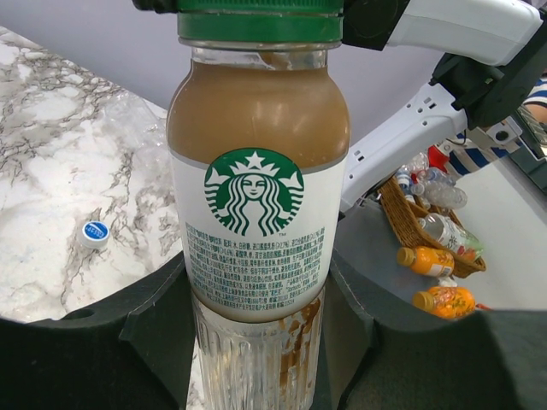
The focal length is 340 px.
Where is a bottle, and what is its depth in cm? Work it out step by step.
Pixel: (426, 260)
Edge pixels: (423, 274), (427, 248)
Size in the image = sqrt((427 - 423)^2 + (274 - 248)^2) = 26 px
Real size: about 6.0 cm
Distance = focal length * real size / size in the image = 340 * 6.0 / 26 = 78.5 cm
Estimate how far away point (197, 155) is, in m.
0.081
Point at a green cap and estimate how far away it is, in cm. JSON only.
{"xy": [206, 20], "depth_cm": 7.1}
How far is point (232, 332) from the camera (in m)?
0.108
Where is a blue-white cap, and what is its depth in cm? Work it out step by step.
Pixel: (94, 235)
Edge pixels: (94, 221), (94, 248)
Size in the image = 248 - 221 = 27 px
Real size: about 3.1 cm
Distance = focal length * real size / size in the image = 340 * 3.1 / 27 = 39.0 cm
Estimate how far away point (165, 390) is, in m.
0.093
